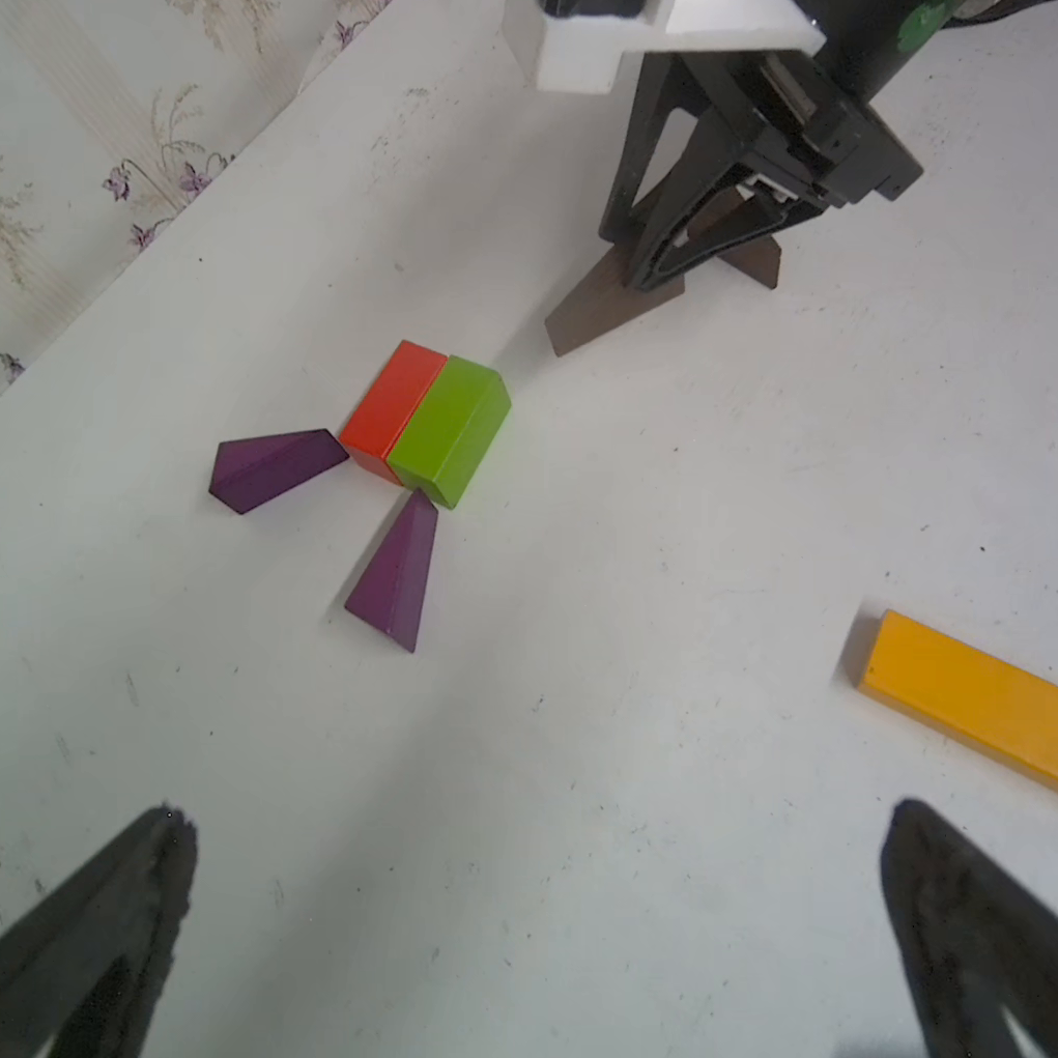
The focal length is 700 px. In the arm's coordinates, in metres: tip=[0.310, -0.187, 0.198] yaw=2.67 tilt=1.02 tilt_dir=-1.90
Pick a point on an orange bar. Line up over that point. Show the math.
Orange bar: pixel (1010, 719)
Going straight down, the gripper lands at: (658, 869)
Error right in the picture: about 0.126 m
Error up in the picture: about 0.042 m
Picture right, in the arm's axes = (cos(yaw), sin(yaw)) = (cos(2.67), sin(2.67)) = (-0.891, 0.454)
Picture up, in the arm's axes = (-sin(yaw), cos(yaw)) = (-0.454, -0.891)
Move = error right * picture right + error up * picture up = 0.126 * (-0.891, 0.454) + 0.042 * (-0.454, -0.891) = (-0.131, 0.020) m
Target = tip + move = (0.310, -0.187) + (-0.131, 0.020) = (0.179, -0.167) m
Distance to move = sqrt((-0.131)^2 + 0.020^2) = 0.133 m
Lined up already (within 0.02 m)? 0.133 >= 0.02, so no
